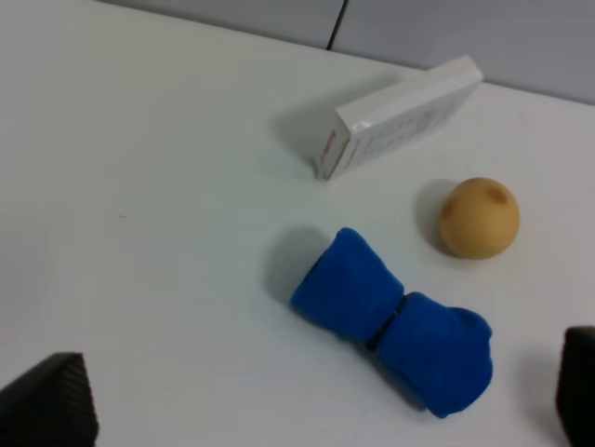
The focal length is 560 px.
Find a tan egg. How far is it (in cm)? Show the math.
Location: (479, 217)
Opposite edges: (478, 178), (478, 259)
Size in the image = 259 - 178 = 81 px
Actual size ~ 6.7 cm
Distance from the camera = focal length * actual size / size in the image = 560 * 6.7 / 81 = 46.3 cm
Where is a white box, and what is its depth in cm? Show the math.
Location: (400, 115)
Opposite edges: (321, 149), (481, 74)
Size in the image = sqrt((481 - 321)**2 + (149 - 74)**2) = 177 px
Actual size ~ 14.9 cm
Distance from the camera = focal length * actual size / size in the image = 560 * 14.9 / 177 = 47.1 cm
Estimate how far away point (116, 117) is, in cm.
46.4
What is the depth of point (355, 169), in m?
0.498
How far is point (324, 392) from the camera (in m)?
0.403
